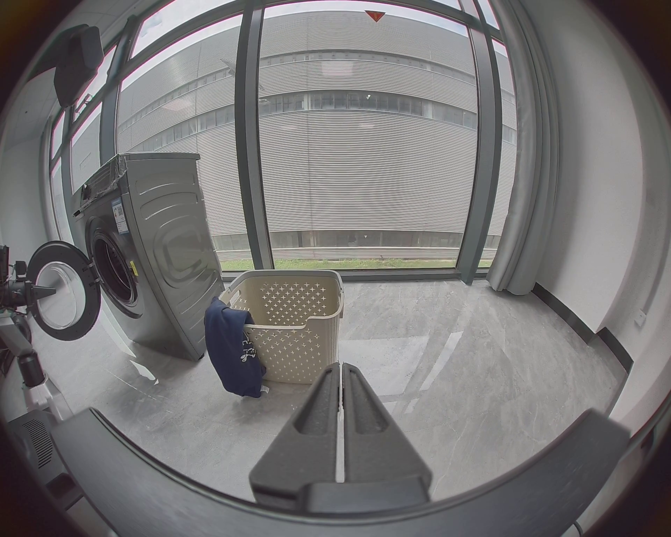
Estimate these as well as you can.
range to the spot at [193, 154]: 22 inches
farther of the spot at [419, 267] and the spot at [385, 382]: the spot at [419, 267]
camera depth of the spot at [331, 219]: 46 inches
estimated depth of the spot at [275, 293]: 27 inches
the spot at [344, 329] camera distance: 33 inches
